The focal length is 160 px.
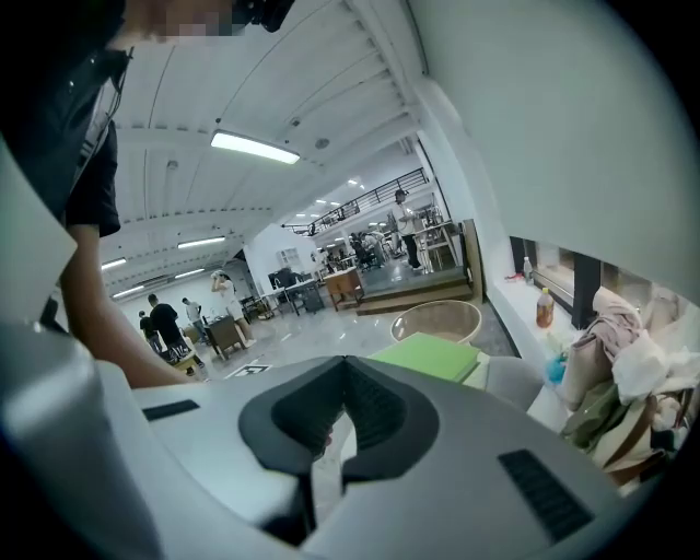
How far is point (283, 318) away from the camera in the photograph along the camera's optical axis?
4273mm

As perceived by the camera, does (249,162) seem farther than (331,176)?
No

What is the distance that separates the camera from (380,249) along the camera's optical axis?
180.58 inches

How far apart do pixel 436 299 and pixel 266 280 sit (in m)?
4.433

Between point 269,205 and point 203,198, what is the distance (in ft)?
5.422

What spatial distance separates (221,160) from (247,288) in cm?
408.4

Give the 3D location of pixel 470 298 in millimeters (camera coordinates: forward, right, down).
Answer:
(1875, 1615, 290)

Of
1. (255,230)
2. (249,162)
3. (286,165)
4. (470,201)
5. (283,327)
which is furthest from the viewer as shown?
(255,230)

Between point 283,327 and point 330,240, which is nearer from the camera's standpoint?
point 283,327

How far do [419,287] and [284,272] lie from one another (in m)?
3.603

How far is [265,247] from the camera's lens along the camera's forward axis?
4.630 meters

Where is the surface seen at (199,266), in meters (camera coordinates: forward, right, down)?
(4.289, -4.744, -0.307)

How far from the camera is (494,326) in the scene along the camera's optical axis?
4.053 ft

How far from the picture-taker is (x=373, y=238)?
179.21 inches

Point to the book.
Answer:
(430, 357)

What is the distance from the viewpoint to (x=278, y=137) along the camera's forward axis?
1.787m

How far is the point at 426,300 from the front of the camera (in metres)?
2.228

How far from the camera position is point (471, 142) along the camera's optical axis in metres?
1.003
